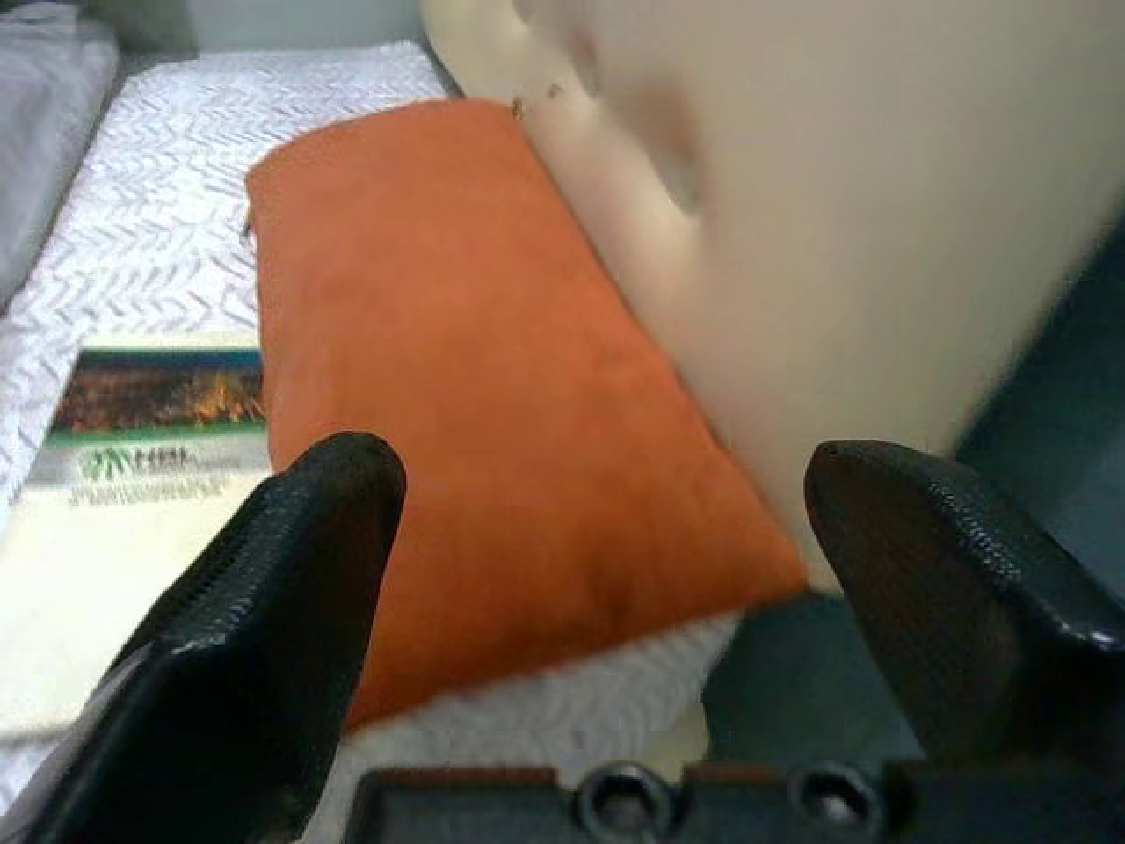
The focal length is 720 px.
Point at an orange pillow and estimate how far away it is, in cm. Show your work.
Position in the image: (473, 368)
Endpoints: (269, 449), (646, 335)
Span in the image = √((646 - 269)² + (449 - 335)²) = 394 px
Actual span ≈ 20.5 cm
Depth = focal length · actual span / span in the image = 720 · 20.5 / 394 = 37.5 cm
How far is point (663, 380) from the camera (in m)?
0.356
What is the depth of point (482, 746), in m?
0.399
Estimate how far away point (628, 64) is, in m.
0.423
